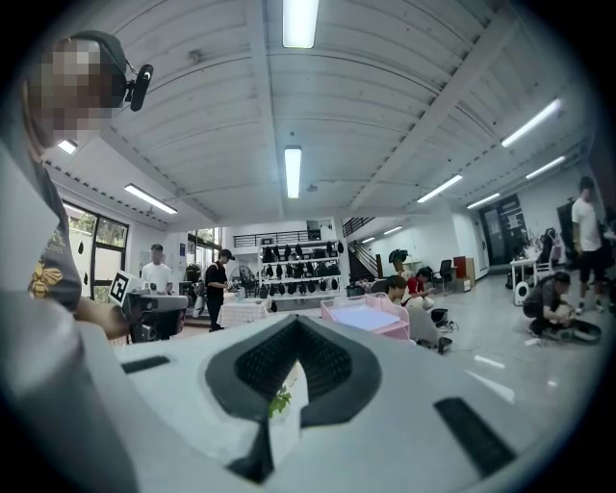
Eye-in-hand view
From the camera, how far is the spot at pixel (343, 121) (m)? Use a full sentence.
The spot at pixel (343, 121) appears at a camera distance of 1.41 m.
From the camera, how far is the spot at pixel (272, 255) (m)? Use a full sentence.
The spot at pixel (272, 255) appears at a camera distance of 3.29 m.
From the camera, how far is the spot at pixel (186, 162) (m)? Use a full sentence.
The spot at pixel (186, 162) appears at a camera distance of 1.62 m.
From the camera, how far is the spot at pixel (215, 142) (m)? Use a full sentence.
The spot at pixel (215, 142) appears at a camera distance of 1.47 m.
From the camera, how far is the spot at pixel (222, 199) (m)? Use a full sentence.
The spot at pixel (222, 199) appears at a camera distance of 2.89 m.
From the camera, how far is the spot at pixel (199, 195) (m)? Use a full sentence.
The spot at pixel (199, 195) appears at a camera distance of 2.58 m.
